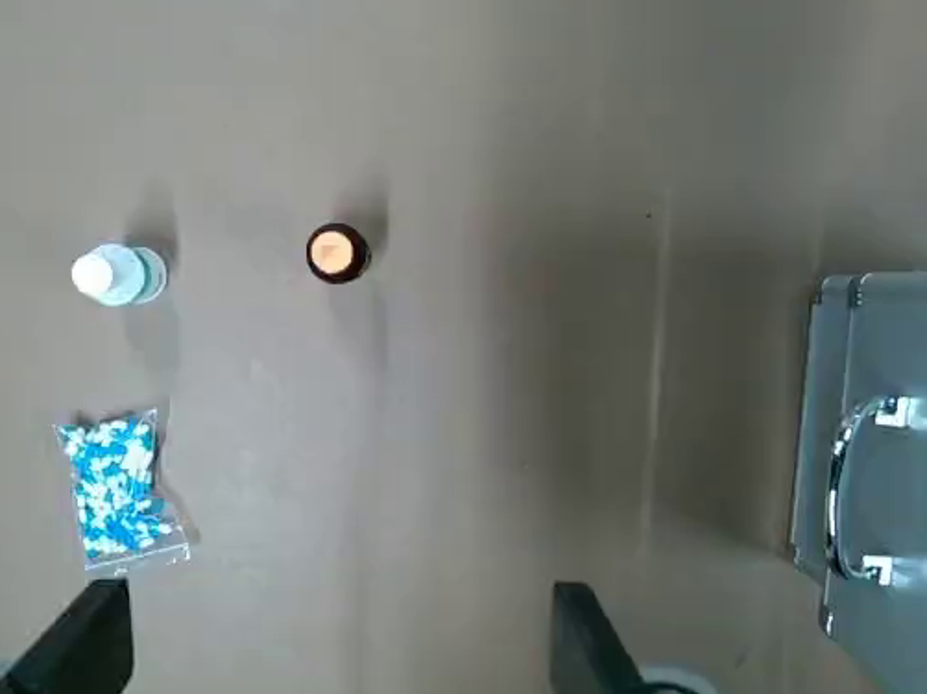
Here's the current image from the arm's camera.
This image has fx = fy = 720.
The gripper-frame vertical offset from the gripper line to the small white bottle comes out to 66 millimetres up.
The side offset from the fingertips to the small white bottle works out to 190 millimetres left.
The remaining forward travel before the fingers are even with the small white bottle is 370 millimetres.
